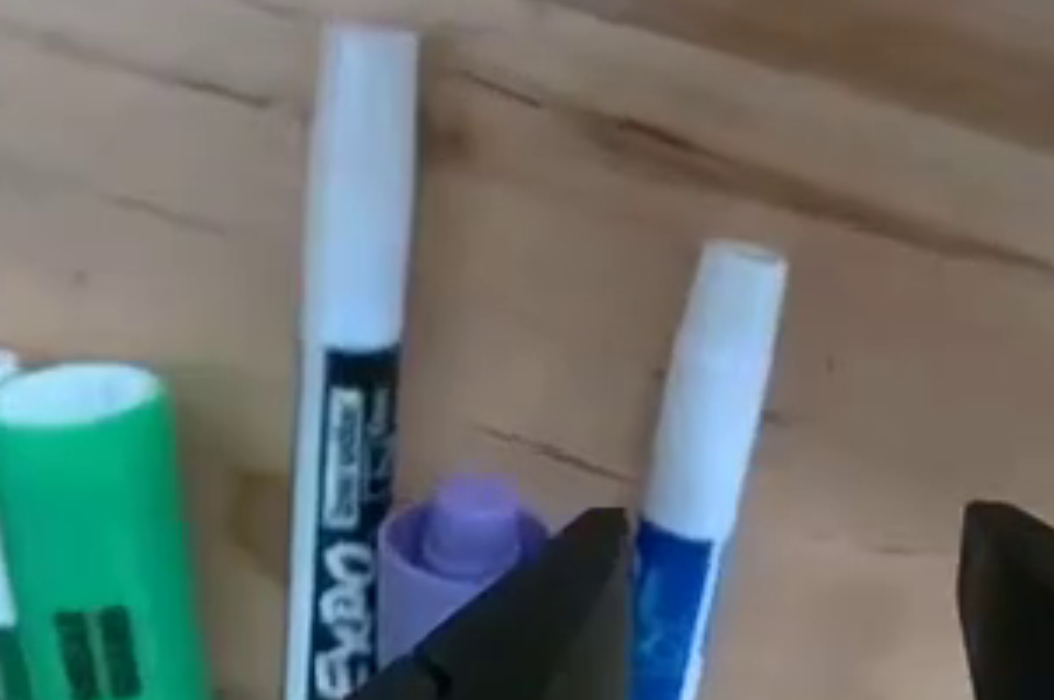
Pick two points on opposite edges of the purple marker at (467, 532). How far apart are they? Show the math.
True size ≈ 1.8 cm
Edges: (379, 599), (516, 495)
Size in the image = √((516 - 379)² + (599 - 495)²) = 172 px
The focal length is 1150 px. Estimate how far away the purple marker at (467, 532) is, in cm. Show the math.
Depth = focal length × true size / size in the image = 1150 × 1.8 / 172 = 12.0 cm
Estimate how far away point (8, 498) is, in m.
0.12
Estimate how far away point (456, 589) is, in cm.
12.0
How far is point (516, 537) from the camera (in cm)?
12.4
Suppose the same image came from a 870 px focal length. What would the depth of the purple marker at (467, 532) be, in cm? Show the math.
Depth = focal length × true size / size in the image = 870 × 1.8 / 172 = 9.1 cm
